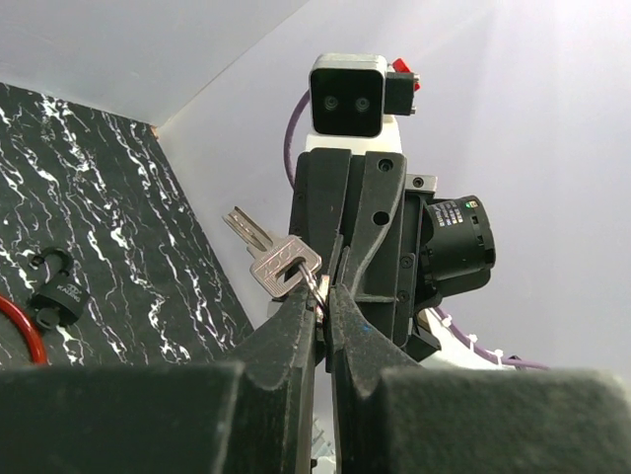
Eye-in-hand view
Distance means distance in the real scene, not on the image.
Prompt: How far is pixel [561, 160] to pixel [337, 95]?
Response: approximately 64.2 centimetres

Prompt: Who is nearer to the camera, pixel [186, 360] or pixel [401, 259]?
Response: pixel [401, 259]

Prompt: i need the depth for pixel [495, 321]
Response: approximately 77.1 centimetres

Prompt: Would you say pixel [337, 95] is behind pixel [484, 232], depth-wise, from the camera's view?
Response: nope

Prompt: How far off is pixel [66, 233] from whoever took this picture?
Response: approximately 63.6 centimetres

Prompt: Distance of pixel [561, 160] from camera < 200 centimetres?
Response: yep

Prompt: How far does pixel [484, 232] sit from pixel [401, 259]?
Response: approximately 9.7 centimetres

